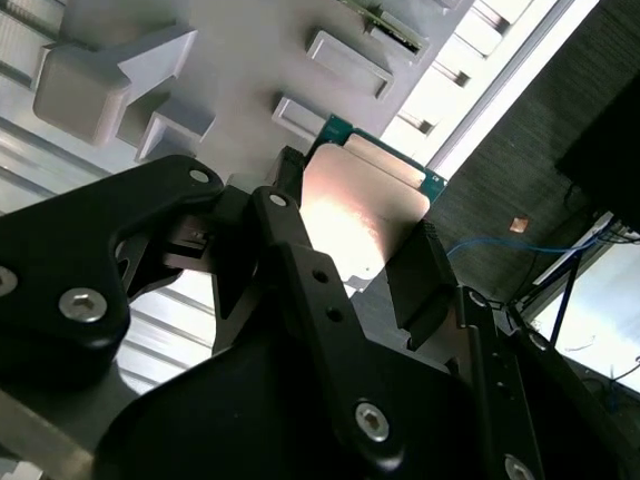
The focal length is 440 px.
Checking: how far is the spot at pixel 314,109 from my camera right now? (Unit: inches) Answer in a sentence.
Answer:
Seen from the camera, the spot at pixel 314,109 lies at a depth of 12.0 inches.
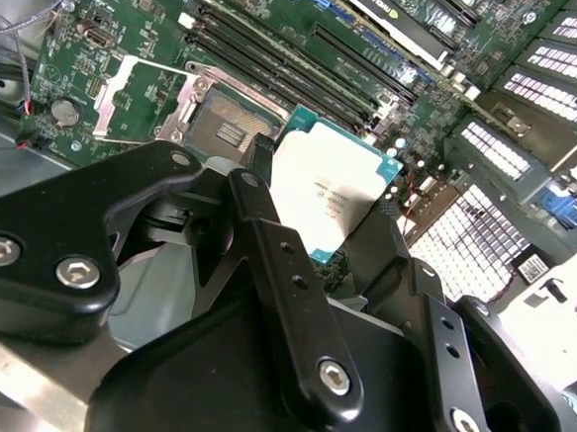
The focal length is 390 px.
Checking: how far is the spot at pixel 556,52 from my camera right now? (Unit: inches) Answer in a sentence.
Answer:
Seen from the camera, the spot at pixel 556,52 lies at a depth of 9.7 inches.
